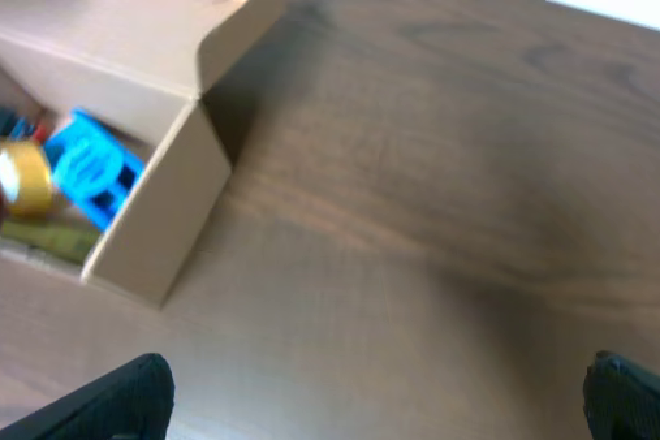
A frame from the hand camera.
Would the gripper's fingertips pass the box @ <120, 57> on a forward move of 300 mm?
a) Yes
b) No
a
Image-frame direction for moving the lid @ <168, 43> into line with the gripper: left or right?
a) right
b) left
a
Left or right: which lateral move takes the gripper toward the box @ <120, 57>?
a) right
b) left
b
